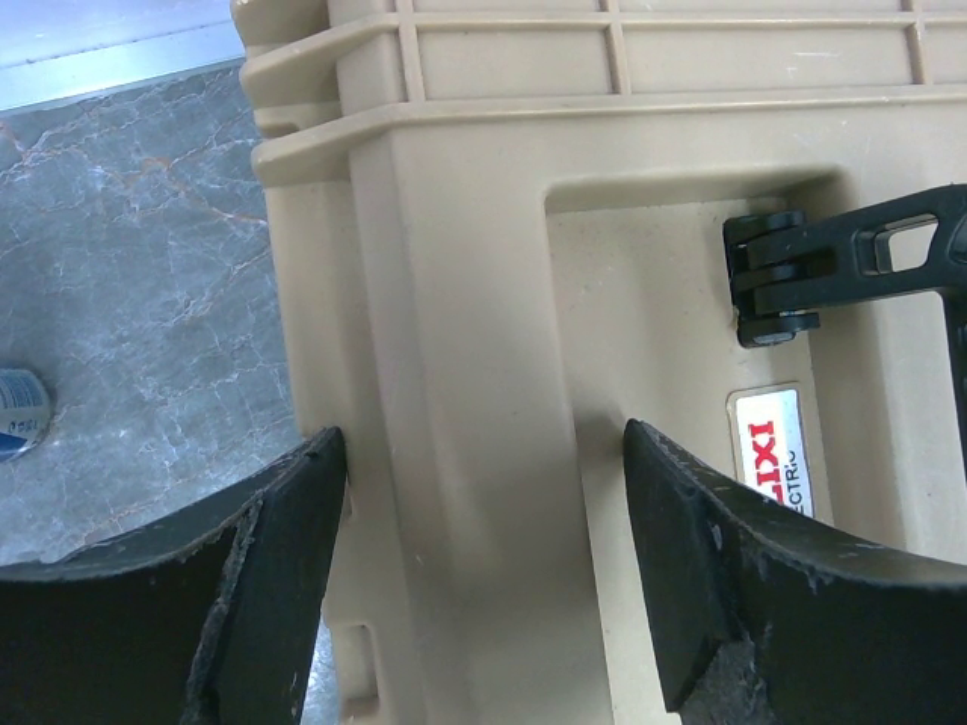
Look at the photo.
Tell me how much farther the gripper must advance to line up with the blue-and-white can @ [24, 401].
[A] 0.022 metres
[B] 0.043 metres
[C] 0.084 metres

C

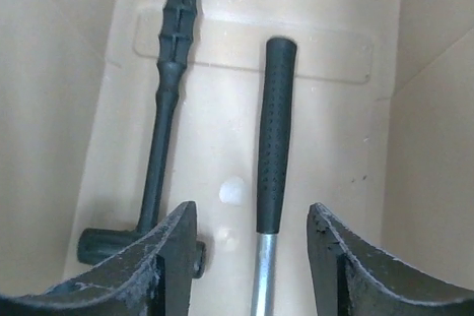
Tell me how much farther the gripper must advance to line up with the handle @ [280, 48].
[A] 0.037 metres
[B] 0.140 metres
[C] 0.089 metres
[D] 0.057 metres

B

